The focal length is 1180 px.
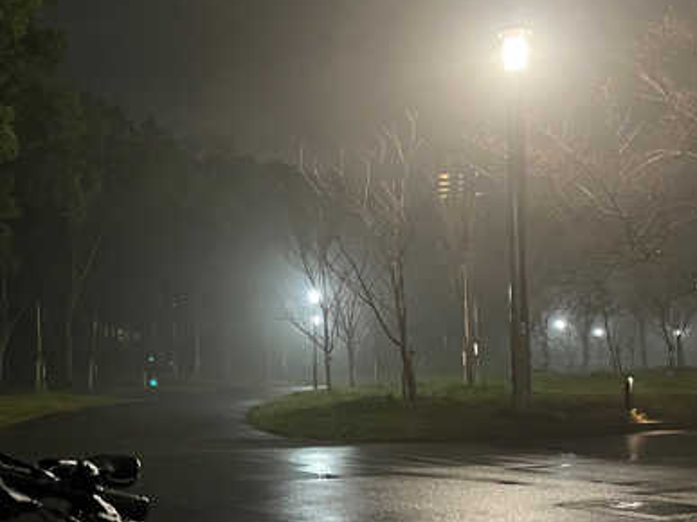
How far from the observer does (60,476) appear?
314cm

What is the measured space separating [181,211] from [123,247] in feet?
13.2

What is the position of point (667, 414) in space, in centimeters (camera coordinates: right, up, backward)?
(785, -384, -3005)

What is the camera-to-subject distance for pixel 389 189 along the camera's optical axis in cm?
3261

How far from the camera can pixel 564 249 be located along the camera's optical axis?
6090cm

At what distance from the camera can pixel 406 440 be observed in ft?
81.2

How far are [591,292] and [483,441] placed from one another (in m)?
40.5

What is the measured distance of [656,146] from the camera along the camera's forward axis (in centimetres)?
3552

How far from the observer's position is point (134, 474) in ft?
12.0

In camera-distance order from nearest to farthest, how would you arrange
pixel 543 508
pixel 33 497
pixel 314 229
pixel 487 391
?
pixel 33 497 → pixel 543 508 → pixel 487 391 → pixel 314 229

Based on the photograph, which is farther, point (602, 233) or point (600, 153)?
point (602, 233)

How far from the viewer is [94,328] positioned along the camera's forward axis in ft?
221

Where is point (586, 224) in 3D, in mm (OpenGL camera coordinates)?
(7686, 1156, -39733)

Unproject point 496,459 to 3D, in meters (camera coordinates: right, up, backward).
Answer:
(2.43, -3.30, -19.72)

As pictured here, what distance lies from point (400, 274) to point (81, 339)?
46826 millimetres

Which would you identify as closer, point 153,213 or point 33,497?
point 33,497

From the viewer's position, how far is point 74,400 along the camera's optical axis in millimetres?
49601

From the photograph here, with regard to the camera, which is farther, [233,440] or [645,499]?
[233,440]

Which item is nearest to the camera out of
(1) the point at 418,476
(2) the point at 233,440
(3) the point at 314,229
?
(1) the point at 418,476

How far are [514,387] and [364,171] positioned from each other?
10.2 m

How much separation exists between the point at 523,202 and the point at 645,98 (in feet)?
37.4

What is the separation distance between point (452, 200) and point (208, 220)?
3916 cm

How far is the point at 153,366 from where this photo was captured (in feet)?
247
